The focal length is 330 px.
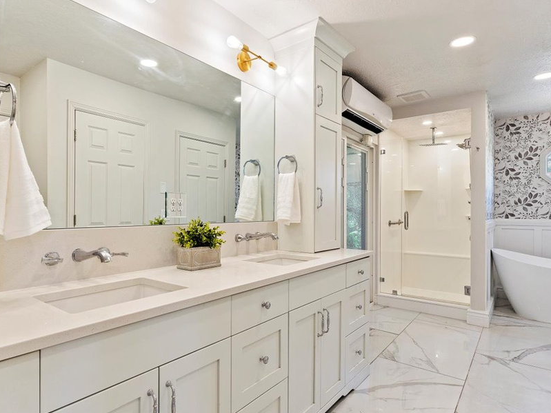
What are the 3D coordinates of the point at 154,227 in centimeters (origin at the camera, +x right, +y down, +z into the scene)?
(-62, 10, 165)

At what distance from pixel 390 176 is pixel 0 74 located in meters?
4.38

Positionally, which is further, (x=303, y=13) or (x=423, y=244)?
(x=423, y=244)

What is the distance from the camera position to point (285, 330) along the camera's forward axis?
5.17ft

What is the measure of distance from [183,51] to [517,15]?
2.10 meters

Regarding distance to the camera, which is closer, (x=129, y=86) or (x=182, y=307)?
(x=182, y=307)

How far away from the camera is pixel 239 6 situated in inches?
80.2

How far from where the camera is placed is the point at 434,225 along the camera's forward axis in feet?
16.1

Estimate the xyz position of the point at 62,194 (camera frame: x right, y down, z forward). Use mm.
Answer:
(-870, -50, 1301)

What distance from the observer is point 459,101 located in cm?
373

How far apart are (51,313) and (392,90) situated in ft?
11.6

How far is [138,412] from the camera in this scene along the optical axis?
95cm

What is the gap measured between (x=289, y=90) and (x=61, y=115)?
155 centimetres

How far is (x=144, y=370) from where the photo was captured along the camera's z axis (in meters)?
0.96

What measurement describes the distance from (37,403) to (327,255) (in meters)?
1.77

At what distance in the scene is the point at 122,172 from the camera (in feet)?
4.97

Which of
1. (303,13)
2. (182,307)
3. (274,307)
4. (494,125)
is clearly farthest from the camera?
(494,125)

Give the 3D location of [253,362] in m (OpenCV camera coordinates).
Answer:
(-0.10, 0.65, 1.39)

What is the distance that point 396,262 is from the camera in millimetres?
4750

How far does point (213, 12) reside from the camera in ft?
6.51

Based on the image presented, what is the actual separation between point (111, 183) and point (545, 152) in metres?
5.14

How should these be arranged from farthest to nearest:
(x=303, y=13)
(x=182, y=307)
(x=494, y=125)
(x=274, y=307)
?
(x=494, y=125), (x=303, y=13), (x=274, y=307), (x=182, y=307)

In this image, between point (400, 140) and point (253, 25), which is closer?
point (253, 25)
